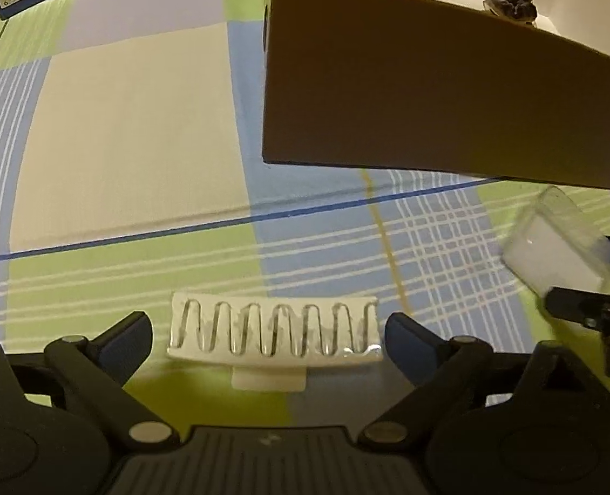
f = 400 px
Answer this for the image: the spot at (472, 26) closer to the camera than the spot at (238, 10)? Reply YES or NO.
YES.
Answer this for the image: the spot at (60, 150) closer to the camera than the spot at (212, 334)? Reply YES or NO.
NO.
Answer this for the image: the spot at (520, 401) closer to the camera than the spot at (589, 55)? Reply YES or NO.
YES.
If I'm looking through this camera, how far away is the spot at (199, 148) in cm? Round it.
23
